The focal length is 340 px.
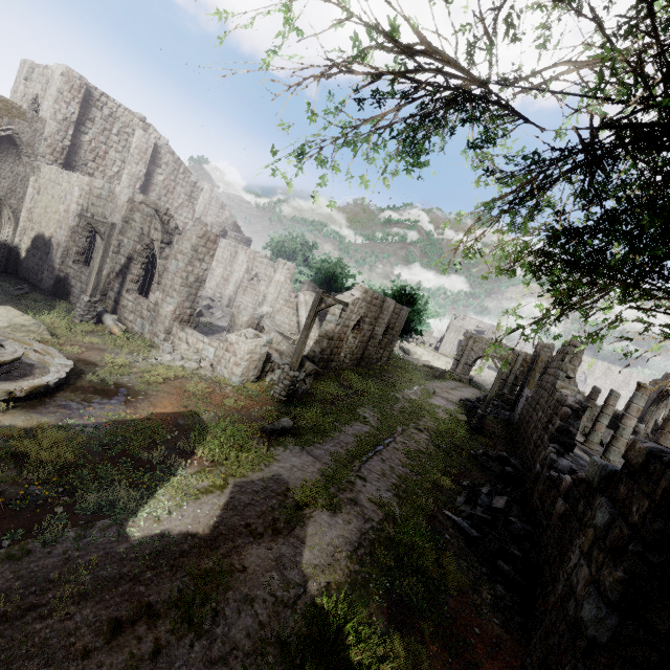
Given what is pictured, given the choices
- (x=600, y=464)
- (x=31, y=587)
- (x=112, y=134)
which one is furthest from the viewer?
(x=112, y=134)

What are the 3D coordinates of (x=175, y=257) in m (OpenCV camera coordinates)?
(-7.29, -3.56, 15.30)

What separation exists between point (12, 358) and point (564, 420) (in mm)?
16625

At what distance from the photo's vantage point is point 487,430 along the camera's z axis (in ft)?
71.1

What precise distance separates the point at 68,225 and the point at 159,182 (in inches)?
431

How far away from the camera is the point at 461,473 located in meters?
13.3

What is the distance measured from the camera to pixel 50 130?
68.5 feet

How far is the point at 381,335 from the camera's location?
1062 inches

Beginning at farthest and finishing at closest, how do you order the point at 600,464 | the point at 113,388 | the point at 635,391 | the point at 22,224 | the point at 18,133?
1. the point at 22,224
2. the point at 18,133
3. the point at 635,391
4. the point at 113,388
5. the point at 600,464

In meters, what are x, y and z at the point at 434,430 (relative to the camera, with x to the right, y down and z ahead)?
(5.00, 4.79, 16.77)

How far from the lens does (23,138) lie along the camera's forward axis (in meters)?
20.0

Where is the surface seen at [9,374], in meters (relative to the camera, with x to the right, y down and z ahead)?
(-8.11, 0.98, 8.36)

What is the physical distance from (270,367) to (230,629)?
11404mm

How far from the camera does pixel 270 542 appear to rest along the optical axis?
641cm

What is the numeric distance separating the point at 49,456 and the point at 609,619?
354 inches

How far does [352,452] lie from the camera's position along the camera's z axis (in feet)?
37.0

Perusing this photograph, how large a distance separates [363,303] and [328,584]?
17.7 meters

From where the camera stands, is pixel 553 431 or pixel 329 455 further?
pixel 553 431

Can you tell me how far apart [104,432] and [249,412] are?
4.54 meters

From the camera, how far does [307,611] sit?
521 cm

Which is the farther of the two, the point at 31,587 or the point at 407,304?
the point at 407,304

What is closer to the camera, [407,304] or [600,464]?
[600,464]

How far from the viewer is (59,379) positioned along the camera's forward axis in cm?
880
